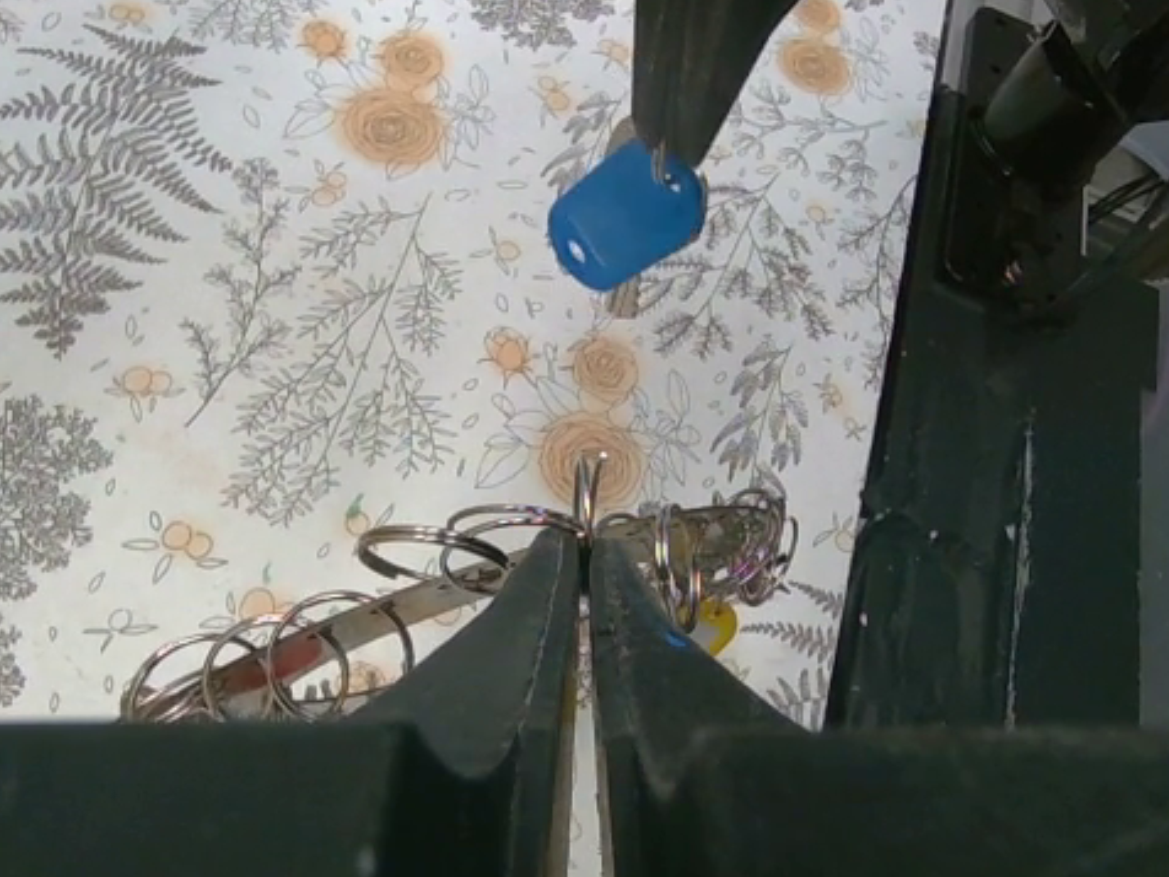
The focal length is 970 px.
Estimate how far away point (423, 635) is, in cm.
32.3
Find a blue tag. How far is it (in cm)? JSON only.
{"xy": [625, 219], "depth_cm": 16.9}
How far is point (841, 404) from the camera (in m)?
0.401
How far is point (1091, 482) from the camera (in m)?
0.413
